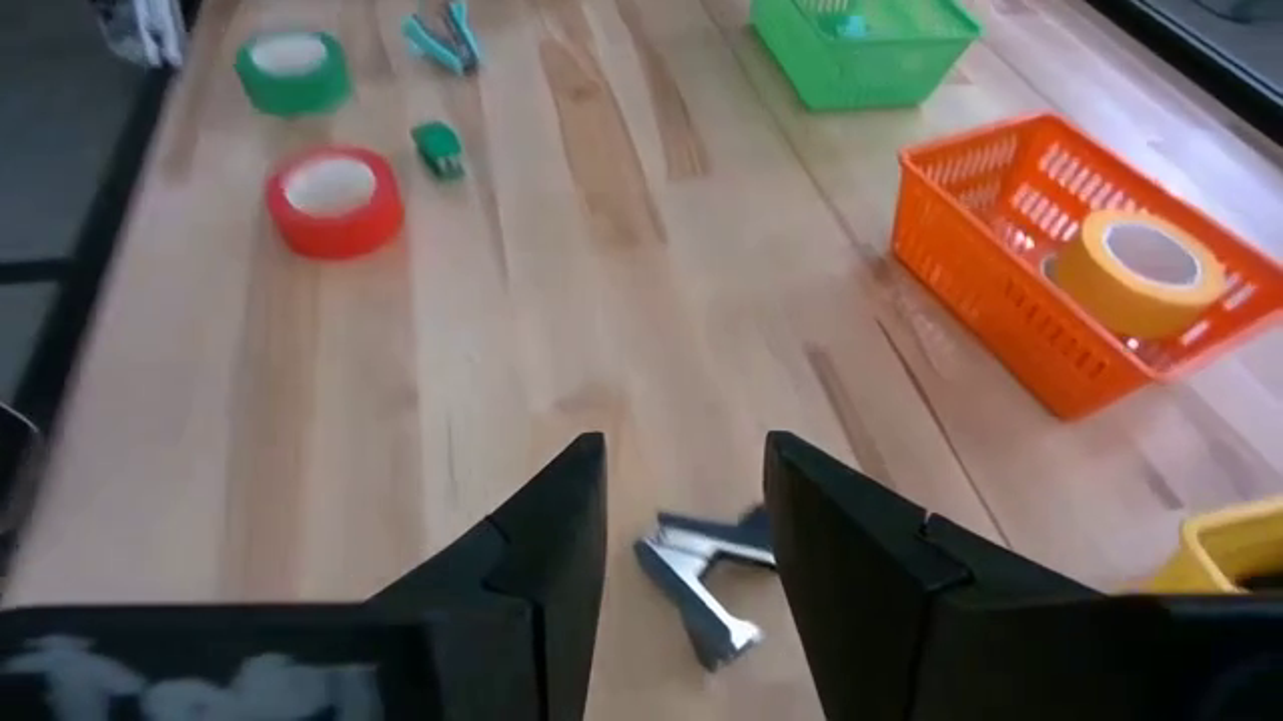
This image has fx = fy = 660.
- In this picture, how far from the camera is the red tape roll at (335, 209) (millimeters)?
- About 319mm.
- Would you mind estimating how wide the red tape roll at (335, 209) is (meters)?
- About 0.058m.
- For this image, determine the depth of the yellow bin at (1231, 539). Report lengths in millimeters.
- About 214mm.
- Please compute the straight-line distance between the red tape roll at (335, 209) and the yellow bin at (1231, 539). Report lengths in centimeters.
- About 38.3cm.
